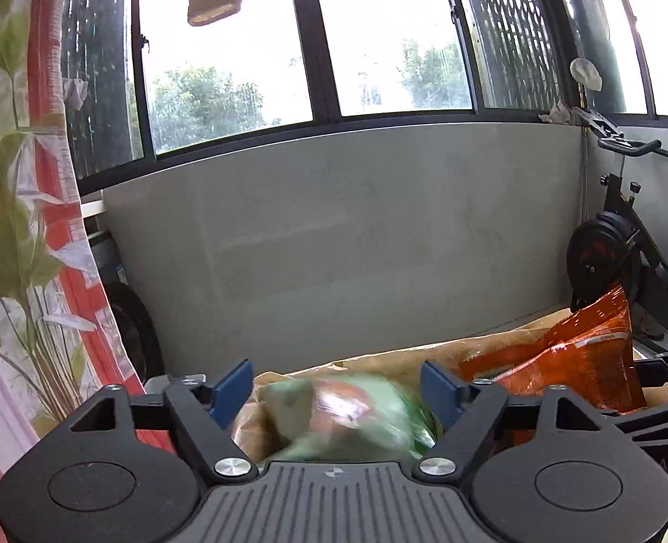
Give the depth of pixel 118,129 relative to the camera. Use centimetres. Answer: roughly 117.1 cm
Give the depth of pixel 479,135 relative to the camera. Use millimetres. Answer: roughly 1321 mm
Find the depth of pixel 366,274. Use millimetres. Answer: roughly 1379 mm
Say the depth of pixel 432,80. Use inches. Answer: roughly 53.9 in
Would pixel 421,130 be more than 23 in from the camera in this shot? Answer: yep
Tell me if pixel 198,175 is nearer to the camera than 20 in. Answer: nope
